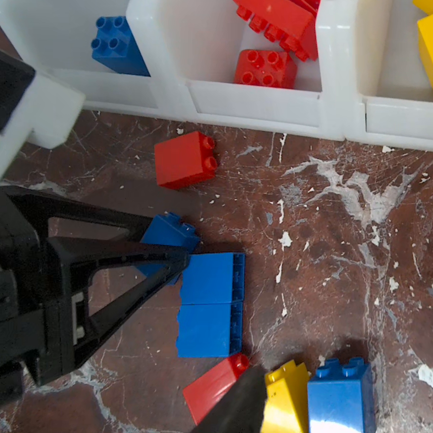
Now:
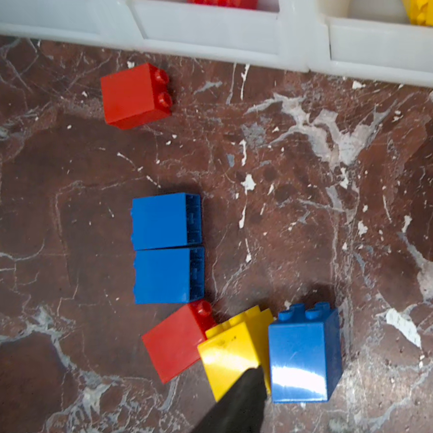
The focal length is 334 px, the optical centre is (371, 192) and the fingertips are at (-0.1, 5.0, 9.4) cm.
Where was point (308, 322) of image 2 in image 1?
[345, 379]
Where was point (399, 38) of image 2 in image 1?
[429, 113]
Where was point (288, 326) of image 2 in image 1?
[326, 383]
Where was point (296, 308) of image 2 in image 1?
[332, 364]
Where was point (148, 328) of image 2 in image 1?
[187, 381]
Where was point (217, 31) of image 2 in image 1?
[264, 107]
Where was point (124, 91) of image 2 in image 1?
[175, 156]
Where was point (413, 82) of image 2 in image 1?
out of view
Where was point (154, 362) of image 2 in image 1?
[193, 416]
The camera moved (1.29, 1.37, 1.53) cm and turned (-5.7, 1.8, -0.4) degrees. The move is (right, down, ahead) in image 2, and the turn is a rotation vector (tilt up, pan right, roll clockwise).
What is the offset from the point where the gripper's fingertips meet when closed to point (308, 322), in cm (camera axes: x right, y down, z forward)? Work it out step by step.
Same point in image 1: (345, 379)
Lens distortion: small
Corrected for the turn = (345, 379) rotated by (5.7, -1.8, 0.4) degrees = (335, 338)
Disparity in x = 335 - 308 = 27 px
Pixels from centre = 335 - 371 = -36 px
Depth = (focal length * move right - pixels from centre * move ahead) / disparity = (334 * 1.29 - (-36) * 1.53) / 27 = (430.86 - (-55.08)) / 27 = 485.94 / 27 = 18.0 cm
Right of the camera ~ -3.4 cm
Down from the camera ~ 6.5 cm
Offset = (right, down, depth) - fingertips = (-3.4, 6.5, 18.0) - (-0.1, 5.0, 9.4) = (-3.3, 1.5, 8.6) cm
If I closed now, would that point be between the fingertips? no
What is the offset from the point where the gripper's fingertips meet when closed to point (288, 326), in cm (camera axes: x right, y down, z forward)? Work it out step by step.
Same point in image 1: (326, 383)
Lens distortion: small
Corrected for the turn = (326, 383) rotated by (5.7, -1.8, 0.4) degrees = (317, 342)
Disparity in x = 317 - 288 = 29 px
Pixels from centre = 317 - 371 = -54 px
Depth = (focal length * move right - pixels from centre * move ahead) / disparity = (334 * 1.29 - (-54) * 1.53) / 29 = (430.86 - (-82.62)) / 29 = 513.48 / 29 = 17.7 cm
Right of the camera ~ -4.4 cm
Down from the camera ~ 6.6 cm
Offset = (right, down, depth) - fingertips = (-4.4, 6.6, 17.7) - (-0.1, 5.0, 9.4) = (-4.3, 1.6, 8.3) cm
If I closed now, would that point be between the fingertips? no
